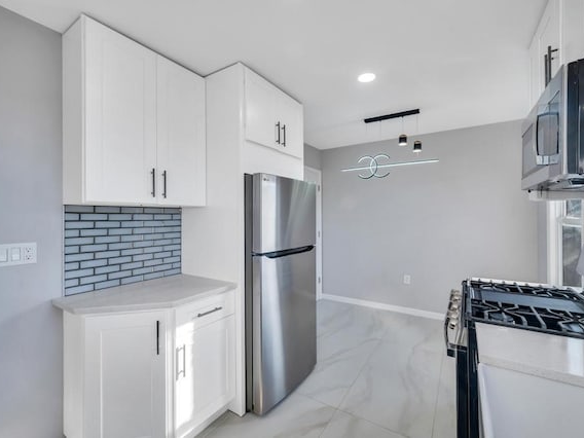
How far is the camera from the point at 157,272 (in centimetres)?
213

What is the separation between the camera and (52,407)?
5.27 ft

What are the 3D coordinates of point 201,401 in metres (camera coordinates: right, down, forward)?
(-0.55, 1.11, 1.73)

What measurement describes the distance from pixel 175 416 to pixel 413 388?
5.65 feet

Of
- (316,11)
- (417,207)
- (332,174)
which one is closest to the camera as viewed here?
(316,11)

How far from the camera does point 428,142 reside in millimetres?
3585

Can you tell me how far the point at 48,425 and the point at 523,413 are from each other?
225cm

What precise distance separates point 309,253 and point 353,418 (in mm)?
1178

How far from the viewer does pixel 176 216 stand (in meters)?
2.27

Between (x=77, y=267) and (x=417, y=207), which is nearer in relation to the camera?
(x=77, y=267)

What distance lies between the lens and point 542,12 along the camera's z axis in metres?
1.45

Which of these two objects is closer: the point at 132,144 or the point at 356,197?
the point at 132,144

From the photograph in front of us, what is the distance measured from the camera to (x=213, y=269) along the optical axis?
207cm

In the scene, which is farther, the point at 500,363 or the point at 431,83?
the point at 431,83

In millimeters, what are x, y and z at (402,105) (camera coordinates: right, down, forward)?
(1079, -1105, 2717)

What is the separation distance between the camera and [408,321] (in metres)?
3.50

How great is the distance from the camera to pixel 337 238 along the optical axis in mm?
4314

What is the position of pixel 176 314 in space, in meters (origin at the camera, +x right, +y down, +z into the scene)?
(-0.65, 0.54, 1.61)

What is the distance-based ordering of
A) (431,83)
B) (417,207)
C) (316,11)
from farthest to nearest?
(417,207)
(431,83)
(316,11)

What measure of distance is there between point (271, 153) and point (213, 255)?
2.96 ft

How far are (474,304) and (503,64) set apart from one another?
1.75 metres

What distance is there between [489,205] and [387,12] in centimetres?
270

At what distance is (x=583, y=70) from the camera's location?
2.97ft
